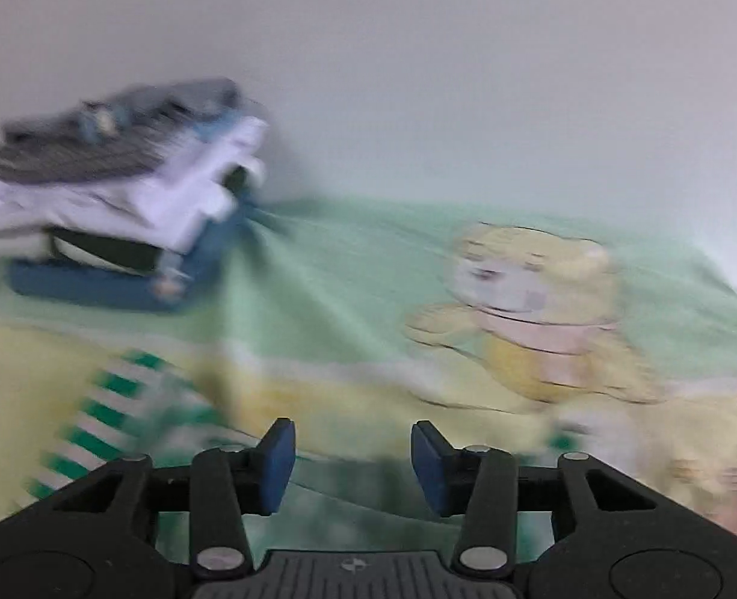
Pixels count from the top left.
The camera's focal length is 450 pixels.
Estimate how far point x=663, y=486 lies from the striped shirt at x=117, y=428 in the physical scene. Answer in mm. Number only.
296
Need to know the nearer one: point x=549, y=237 or the striped shirt at x=117, y=428.
striped shirt at x=117, y=428
Of the two, point x=420, y=284 and point x=142, y=423, which is closest to the camera?
point x=142, y=423
Less than 850 millimetres between the lens and point x=333, y=32? Answer yes or no.
yes
How far is point x=142, y=423 to point x=264, y=328 (mm)? Number only.
126
checking depth order, point x=264, y=328 or point x=663, y=486 nearer the camera?
point x=663, y=486
